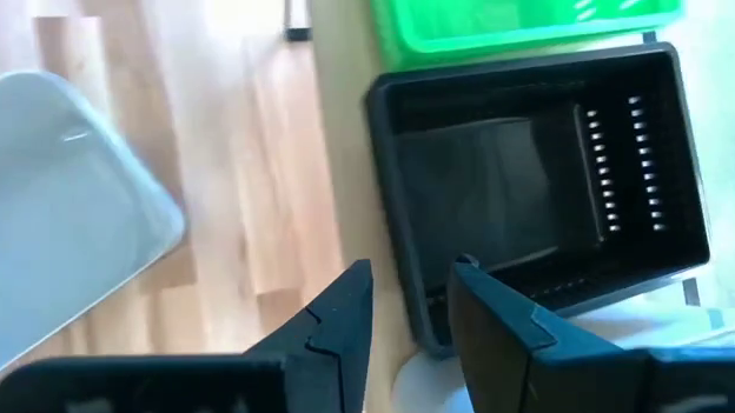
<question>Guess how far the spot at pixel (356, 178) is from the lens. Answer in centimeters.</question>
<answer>21.0</answer>
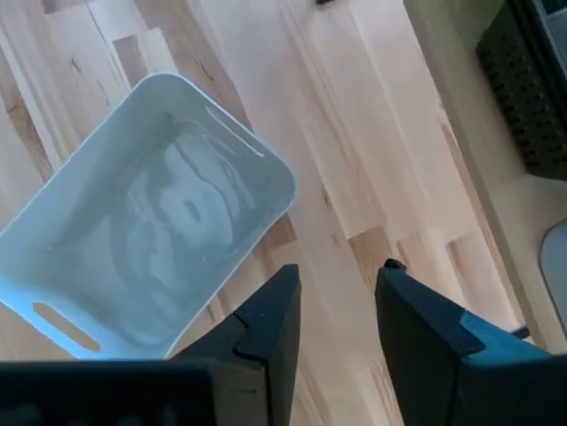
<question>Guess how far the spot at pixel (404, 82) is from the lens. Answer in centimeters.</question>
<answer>37.9</answer>
